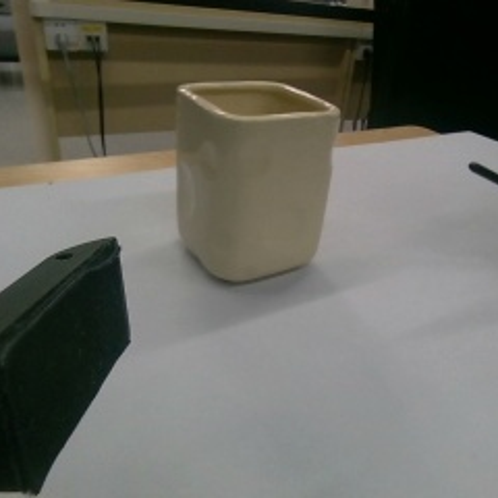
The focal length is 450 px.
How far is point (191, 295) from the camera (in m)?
0.276
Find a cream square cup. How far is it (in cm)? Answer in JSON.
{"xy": [256, 181], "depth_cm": 24.7}
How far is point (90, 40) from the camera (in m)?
1.385
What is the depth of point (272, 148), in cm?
24.3
